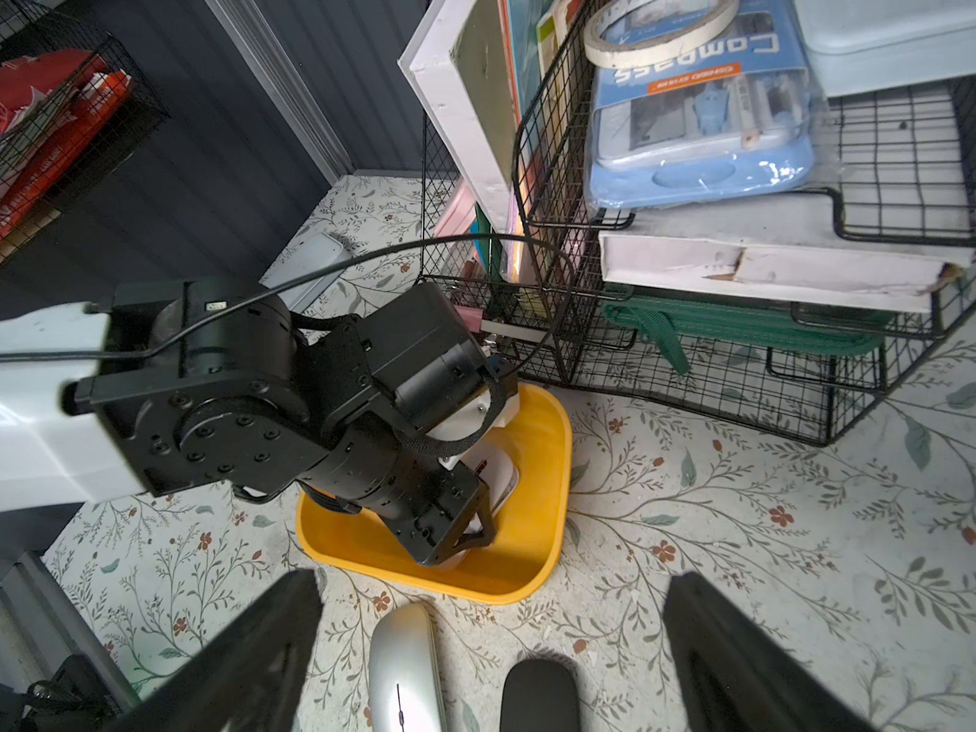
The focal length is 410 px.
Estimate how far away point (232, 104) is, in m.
0.61
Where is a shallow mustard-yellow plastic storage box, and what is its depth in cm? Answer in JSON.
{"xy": [502, 570], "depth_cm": 33.4}
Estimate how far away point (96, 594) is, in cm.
47.7
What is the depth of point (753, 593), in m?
0.30
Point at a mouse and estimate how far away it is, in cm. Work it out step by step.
Position in the image: (401, 667)
Opposite edges: (368, 674), (437, 666)
Apparent span = √((437 − 368)² + (674 − 666)²) = 69 px
True span ≈ 5.8 cm
Depth = focal length × true span ÷ apparent span = 410 × 5.8 ÷ 69 = 34.5 cm
